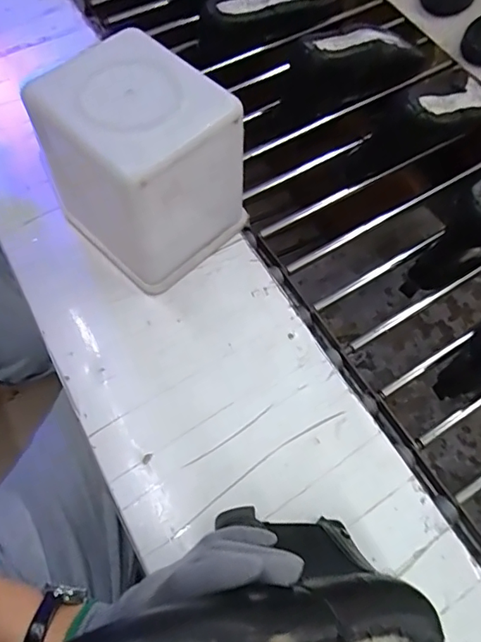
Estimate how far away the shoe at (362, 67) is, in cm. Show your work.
Edge pixels: (281, 111), (424, 55)
True size parallel to the image plane: about 20.8 cm
Apparent size = sqrt((424 - 281)^2 + (111 - 55)^2) = 154 px
Focal length: about 500 px
Distance = focal length * true size / apparent size = 500 * 20.8 / 154 = 67.5 cm
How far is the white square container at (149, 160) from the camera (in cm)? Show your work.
Edge pixels: (68, 60), (219, 248)
True size parallel to the image plane: about 22.8 cm
Apparent size = sqrt((219 - 68)^2 + (248 - 60)^2) = 241 px
Distance = focal length * true size / apparent size = 500 * 22.8 / 241 = 47.3 cm
